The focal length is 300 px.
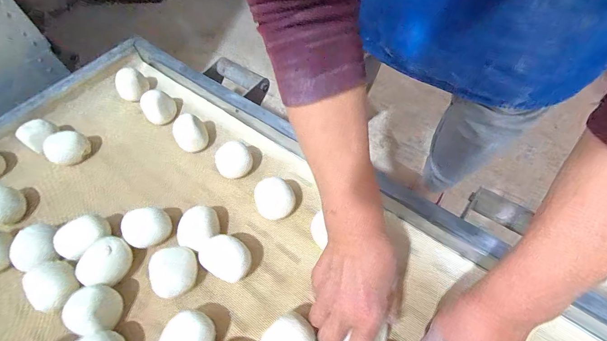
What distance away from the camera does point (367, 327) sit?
10.17 inches

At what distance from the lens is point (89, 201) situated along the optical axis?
1.469ft

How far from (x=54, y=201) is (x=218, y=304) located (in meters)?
0.298

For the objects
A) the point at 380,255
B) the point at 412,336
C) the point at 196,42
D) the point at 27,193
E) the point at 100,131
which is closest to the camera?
the point at 380,255

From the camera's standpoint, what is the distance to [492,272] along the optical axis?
237mm

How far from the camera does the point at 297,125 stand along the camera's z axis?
0.271 metres

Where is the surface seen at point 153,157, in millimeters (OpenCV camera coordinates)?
(-246, -22, 495)

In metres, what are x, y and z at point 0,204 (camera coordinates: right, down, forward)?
(-0.411, 0.046, 0.410)

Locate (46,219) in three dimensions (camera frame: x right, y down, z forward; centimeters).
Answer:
(-35.9, 6.9, 42.2)

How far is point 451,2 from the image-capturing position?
0.378m

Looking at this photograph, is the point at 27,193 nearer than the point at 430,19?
No

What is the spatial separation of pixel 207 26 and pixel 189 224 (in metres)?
0.968

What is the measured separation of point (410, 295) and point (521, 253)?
15.9cm

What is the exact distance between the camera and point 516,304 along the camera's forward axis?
0.718 feet

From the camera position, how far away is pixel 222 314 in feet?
1.144

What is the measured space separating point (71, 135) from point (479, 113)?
2.020 feet

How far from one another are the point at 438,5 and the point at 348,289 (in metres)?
0.366

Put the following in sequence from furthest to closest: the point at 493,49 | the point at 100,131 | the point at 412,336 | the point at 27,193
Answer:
the point at 100,131
the point at 27,193
the point at 493,49
the point at 412,336

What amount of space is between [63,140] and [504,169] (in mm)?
909

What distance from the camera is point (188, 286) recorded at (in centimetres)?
35.4

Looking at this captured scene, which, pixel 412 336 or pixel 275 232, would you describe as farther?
pixel 275 232

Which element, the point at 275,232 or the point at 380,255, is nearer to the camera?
the point at 380,255

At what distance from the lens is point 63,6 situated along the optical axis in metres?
0.964
